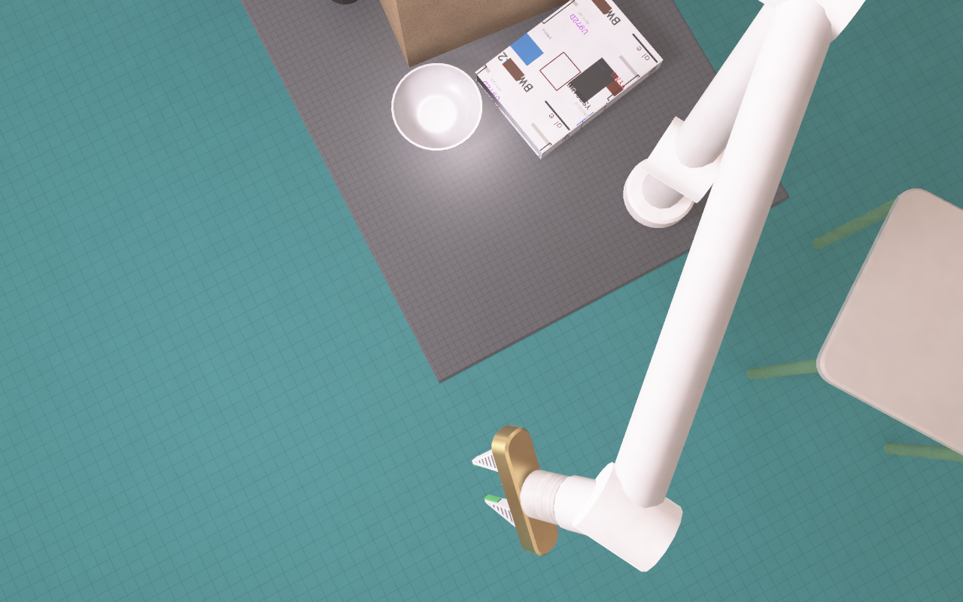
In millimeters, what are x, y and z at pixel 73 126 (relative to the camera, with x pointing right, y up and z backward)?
(-1061, 455, -2140)

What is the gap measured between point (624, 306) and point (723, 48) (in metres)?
0.74

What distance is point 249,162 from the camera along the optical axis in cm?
212.9

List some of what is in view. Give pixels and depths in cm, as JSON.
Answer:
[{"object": "bowl", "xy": [436, 107], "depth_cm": 119.0}]

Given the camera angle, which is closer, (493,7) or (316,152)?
(493,7)

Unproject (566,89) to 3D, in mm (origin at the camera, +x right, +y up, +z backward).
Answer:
(120, 301, -1168)

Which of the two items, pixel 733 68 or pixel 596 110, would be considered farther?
pixel 596 110

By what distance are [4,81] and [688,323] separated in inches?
82.27

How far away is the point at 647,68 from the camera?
3.848 feet

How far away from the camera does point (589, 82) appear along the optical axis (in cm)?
117.0

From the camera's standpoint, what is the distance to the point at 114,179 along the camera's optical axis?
2122mm

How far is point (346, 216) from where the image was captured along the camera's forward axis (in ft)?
6.93

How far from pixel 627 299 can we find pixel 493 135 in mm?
992

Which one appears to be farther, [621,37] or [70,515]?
[70,515]

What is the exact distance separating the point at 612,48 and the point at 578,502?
0.67 metres

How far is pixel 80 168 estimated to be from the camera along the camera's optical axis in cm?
212.5

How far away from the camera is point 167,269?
82.34 inches

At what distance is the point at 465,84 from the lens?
1.18 meters
